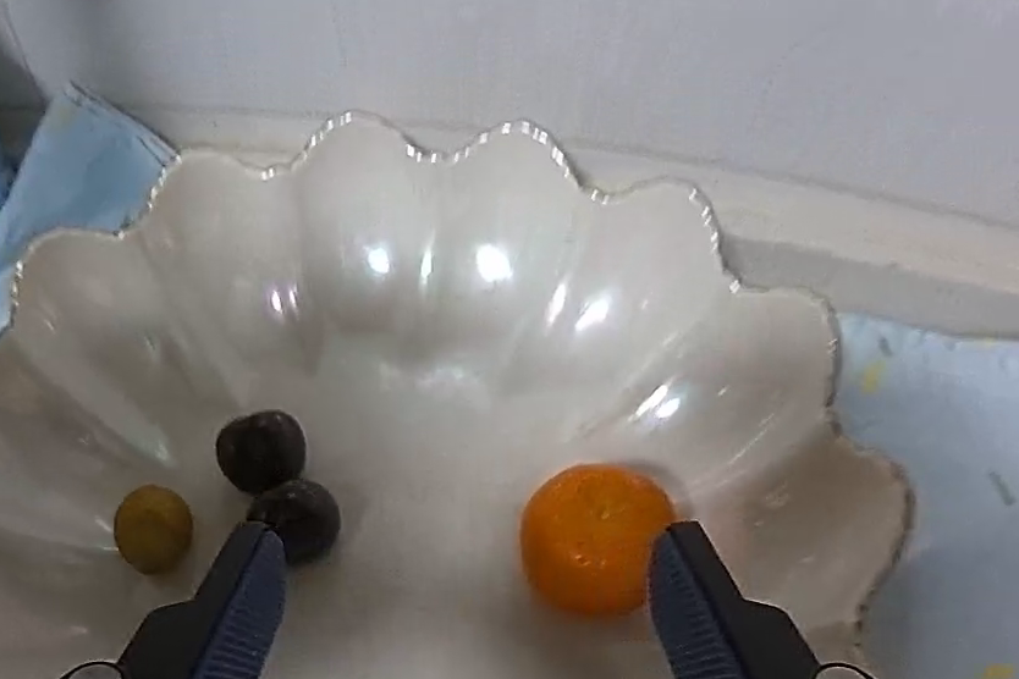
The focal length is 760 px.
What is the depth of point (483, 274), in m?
0.268
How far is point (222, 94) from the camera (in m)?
0.294
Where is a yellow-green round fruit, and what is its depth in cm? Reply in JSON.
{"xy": [153, 518], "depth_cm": 21.0}
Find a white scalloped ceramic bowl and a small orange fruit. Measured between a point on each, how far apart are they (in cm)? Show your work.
White scalloped ceramic bowl: pixel (466, 325), depth ≈ 27.0 cm
Small orange fruit: pixel (588, 529), depth ≈ 19.3 cm
Gap across the image ≈ 6.3 cm
Depth gap = 27.0 − 19.3 = 7.7 cm
Distance = √(gap across the image² + depth gap²) = √(6.3² + 7.7²) = 9.9 cm
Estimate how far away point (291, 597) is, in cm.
21.5
